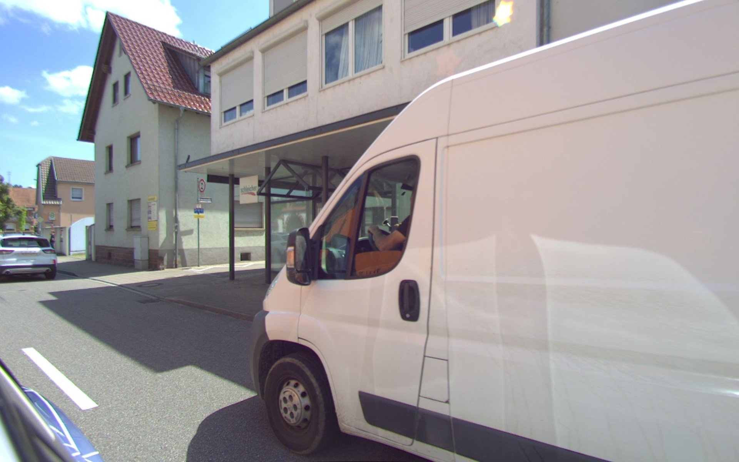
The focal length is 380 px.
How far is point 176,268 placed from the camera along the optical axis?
16076 millimetres

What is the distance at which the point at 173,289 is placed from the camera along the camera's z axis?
446 inches

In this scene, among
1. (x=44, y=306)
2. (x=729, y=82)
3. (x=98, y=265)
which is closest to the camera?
(x=729, y=82)

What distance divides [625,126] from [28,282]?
58.8 ft

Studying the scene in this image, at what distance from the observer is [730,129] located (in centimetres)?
134

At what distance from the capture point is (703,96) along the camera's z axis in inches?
55.4

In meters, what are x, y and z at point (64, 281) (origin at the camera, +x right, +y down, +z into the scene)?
(-10.84, 1.82, 13.94)

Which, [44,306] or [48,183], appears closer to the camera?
[44,306]

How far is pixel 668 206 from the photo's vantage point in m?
1.44

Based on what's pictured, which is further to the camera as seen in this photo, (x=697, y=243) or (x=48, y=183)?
(x=48, y=183)

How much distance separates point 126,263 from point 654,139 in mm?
20786

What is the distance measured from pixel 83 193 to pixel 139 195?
104ft

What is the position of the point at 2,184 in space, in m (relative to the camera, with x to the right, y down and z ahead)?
(-39.71, -4.84, 42.26)

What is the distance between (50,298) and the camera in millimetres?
9699

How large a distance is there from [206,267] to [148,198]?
3719 millimetres

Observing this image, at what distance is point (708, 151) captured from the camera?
4.56ft

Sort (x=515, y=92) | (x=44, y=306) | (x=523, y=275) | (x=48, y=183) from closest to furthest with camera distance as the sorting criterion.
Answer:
1. (x=515, y=92)
2. (x=523, y=275)
3. (x=44, y=306)
4. (x=48, y=183)

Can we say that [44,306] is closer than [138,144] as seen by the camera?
Yes

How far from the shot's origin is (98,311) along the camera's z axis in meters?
8.25

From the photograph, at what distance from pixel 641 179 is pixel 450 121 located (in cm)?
91

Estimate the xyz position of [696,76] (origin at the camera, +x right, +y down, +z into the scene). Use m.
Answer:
(1.22, -0.55, 1.41)

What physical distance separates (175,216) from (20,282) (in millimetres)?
5475

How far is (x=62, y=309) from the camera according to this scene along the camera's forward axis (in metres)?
8.36
